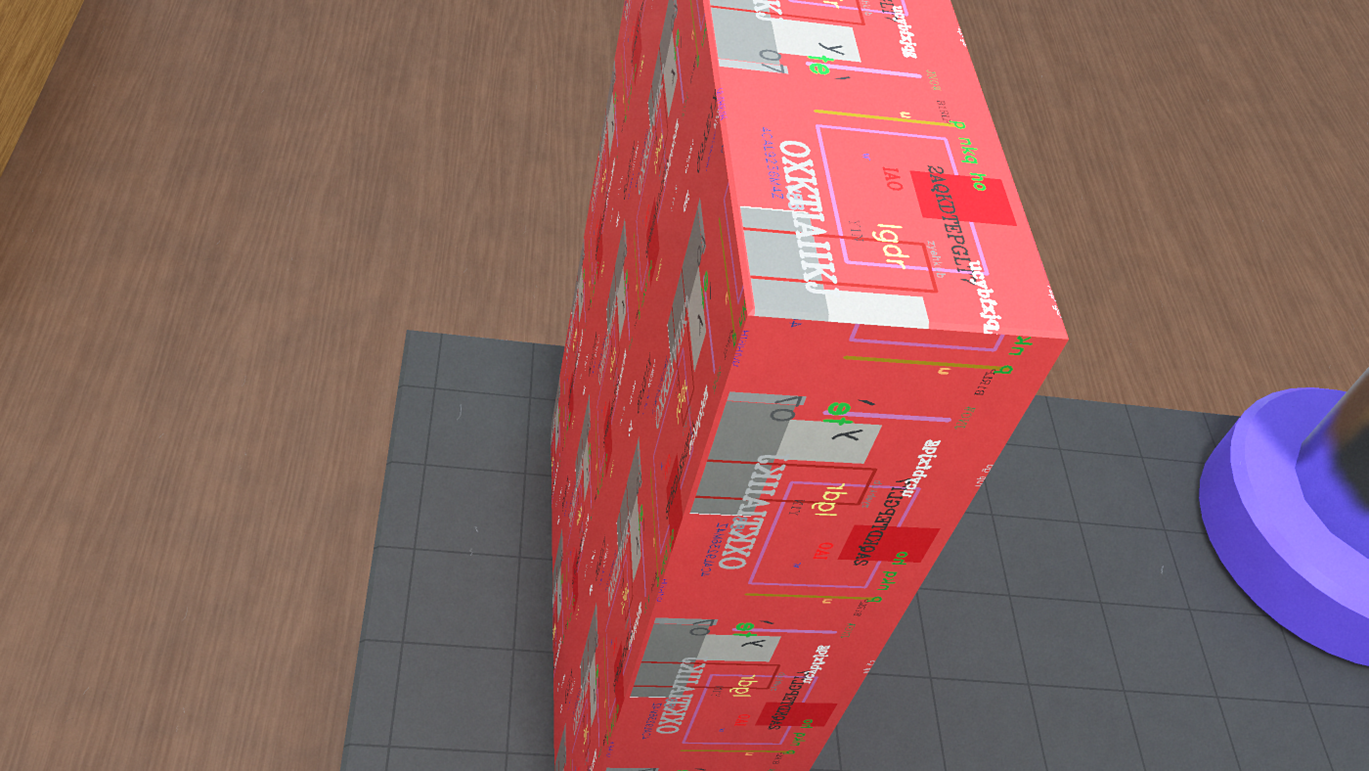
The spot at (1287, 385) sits 201.6 cm from the camera.
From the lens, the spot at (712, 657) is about 28.4 cm away.
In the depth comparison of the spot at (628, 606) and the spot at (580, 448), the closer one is the spot at (628, 606).
